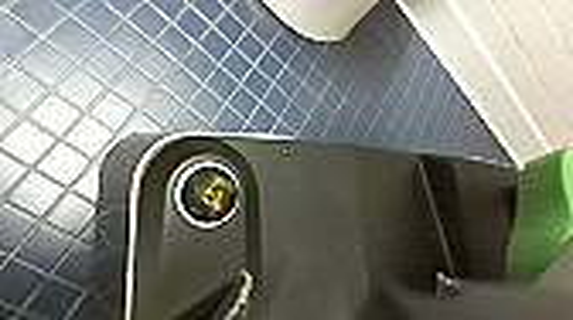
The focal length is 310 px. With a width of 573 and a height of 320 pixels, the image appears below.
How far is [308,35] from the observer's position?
680 mm

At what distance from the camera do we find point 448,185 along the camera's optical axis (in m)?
0.44

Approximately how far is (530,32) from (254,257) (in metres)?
1.01

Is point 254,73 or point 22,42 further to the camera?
point 254,73

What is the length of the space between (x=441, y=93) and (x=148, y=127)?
87.4cm

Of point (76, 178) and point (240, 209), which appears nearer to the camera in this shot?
point (240, 209)

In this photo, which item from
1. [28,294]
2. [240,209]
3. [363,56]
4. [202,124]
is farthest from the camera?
[363,56]

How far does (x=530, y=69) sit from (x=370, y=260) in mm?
927

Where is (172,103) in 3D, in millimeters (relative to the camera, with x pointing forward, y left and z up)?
(530, 191, 112)

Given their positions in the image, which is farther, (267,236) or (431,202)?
(431,202)

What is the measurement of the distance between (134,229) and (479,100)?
1202 millimetres

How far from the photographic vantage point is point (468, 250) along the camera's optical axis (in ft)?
1.40

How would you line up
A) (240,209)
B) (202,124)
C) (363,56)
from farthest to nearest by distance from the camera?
(363,56)
(202,124)
(240,209)

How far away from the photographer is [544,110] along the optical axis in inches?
38.92

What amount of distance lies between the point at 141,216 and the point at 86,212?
306mm

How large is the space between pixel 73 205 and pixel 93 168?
0.199ft

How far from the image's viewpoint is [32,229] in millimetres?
418

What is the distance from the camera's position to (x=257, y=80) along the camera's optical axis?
0.62 m

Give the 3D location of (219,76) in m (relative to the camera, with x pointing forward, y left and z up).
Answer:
(0.579, 0.118, 0.174)

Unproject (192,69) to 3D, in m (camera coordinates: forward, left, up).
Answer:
(0.555, 0.163, 0.180)

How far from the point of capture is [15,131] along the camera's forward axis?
0.42 metres

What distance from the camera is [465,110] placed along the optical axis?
1029mm

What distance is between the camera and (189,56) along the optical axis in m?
0.55
